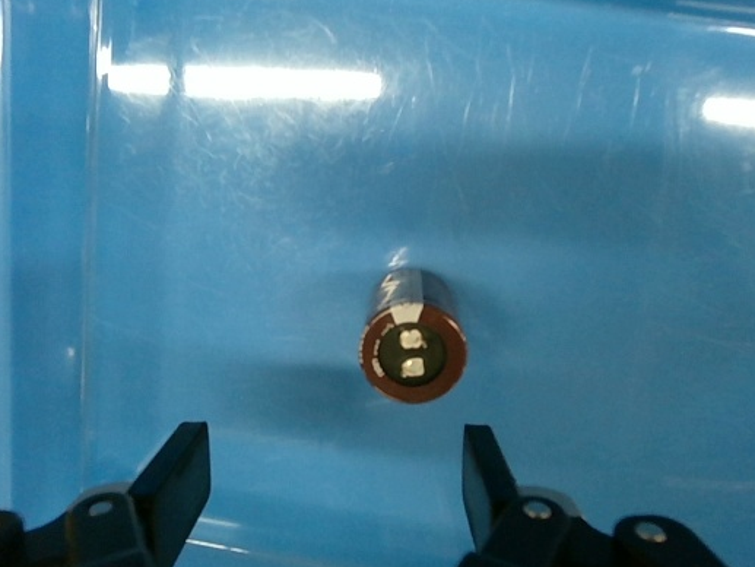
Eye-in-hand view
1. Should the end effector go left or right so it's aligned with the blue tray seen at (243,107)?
Left!
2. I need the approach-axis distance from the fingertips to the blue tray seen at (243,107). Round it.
That'd be 3 centimeters.
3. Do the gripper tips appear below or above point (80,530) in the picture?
The gripper tips appear above point (80,530) in the picture.
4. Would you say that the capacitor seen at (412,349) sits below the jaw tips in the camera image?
No.
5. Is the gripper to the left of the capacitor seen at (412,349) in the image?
yes
